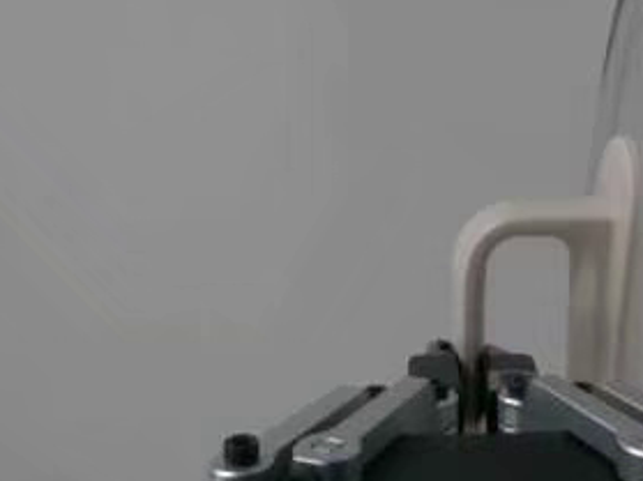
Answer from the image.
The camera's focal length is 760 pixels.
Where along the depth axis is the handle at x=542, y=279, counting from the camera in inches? 21.4
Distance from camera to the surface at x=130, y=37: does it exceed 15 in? Yes.
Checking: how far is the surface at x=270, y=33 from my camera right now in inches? 20.4
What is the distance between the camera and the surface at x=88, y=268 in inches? 23.5
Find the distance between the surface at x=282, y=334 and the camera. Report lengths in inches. 23.2
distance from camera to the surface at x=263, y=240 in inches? 22.3
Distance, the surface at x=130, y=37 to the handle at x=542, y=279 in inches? 13.4
